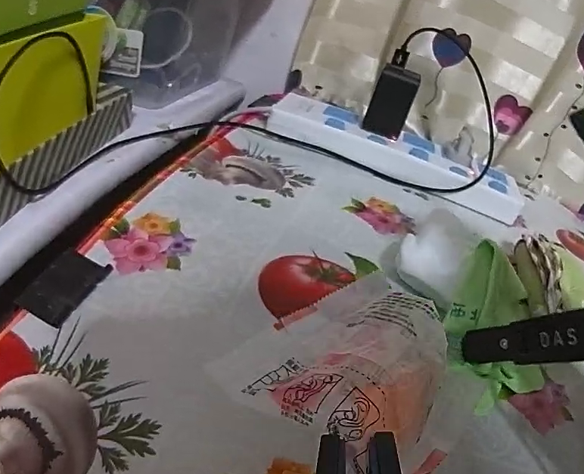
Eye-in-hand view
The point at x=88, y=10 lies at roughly 35.2 cm from the camera.
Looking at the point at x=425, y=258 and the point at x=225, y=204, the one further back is the point at x=225, y=204.
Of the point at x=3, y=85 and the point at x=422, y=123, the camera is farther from the point at x=422, y=123.
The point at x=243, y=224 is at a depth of 27.1 cm.
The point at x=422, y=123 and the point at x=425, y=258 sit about 29.3 cm from each other.
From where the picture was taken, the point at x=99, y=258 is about 22.0 cm away.
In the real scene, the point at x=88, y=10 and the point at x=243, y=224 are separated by 26.6 cm, point to point.
